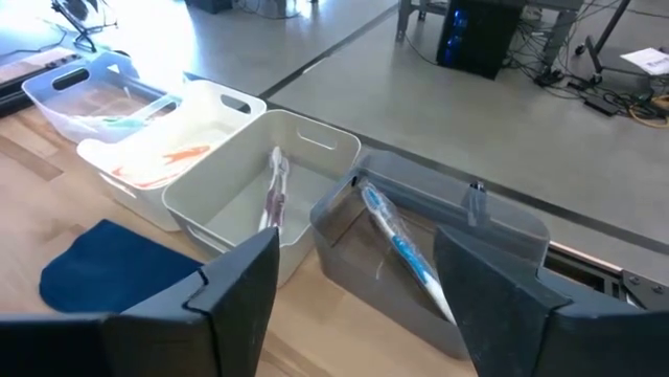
To center on the grey bin at (431,197), the arm must translate right.
Relative to the gripper, the white bin at (214,197) is on the left.
The gripper's remaining advance to be level with the white bin at (214,197) is 274 millimetres.
Along the tool axis, the grey bin at (431,197) sits beyond the tool tip by 263 millimetres.
